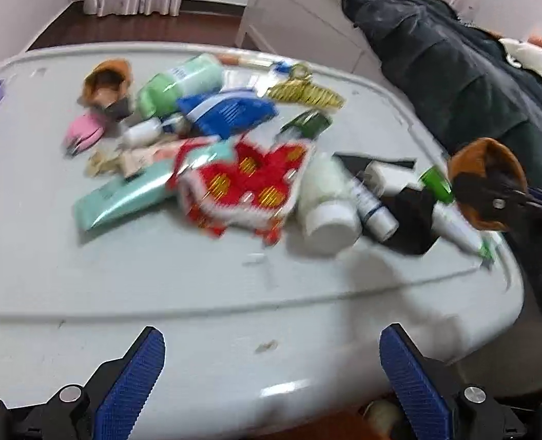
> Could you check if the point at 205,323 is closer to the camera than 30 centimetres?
Yes
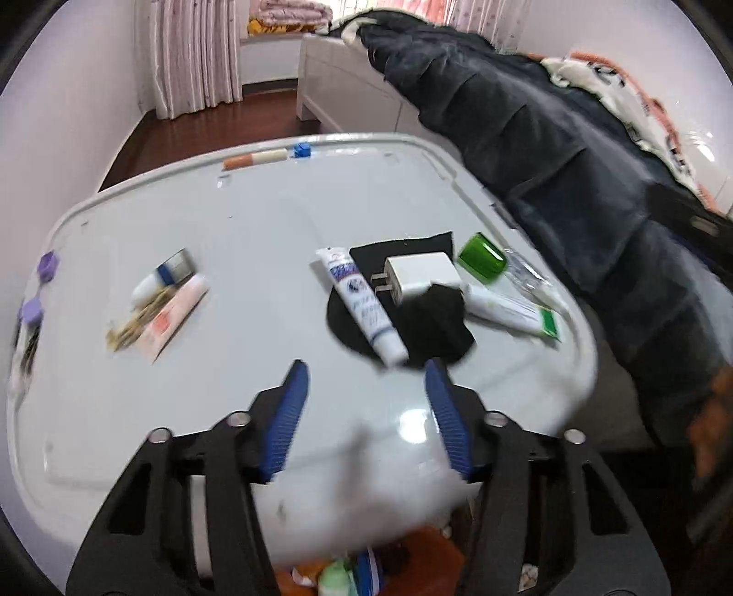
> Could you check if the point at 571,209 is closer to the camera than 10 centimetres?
No
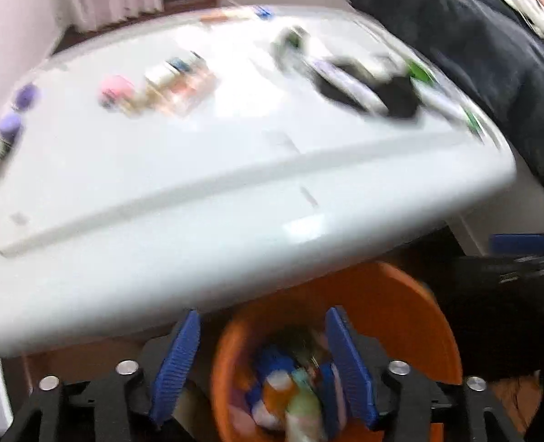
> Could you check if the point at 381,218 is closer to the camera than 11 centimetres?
No
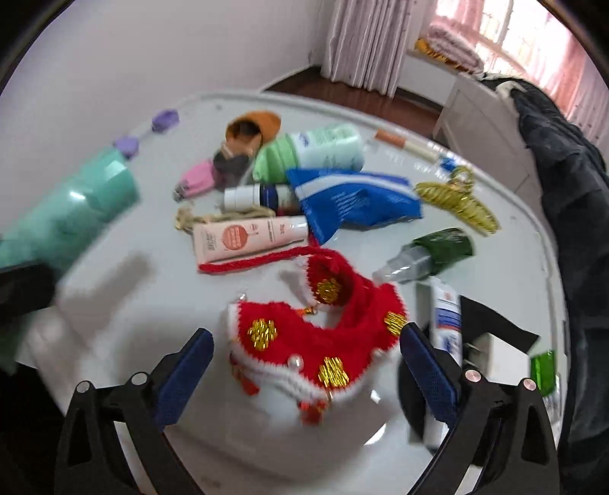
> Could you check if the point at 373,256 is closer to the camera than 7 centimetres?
No
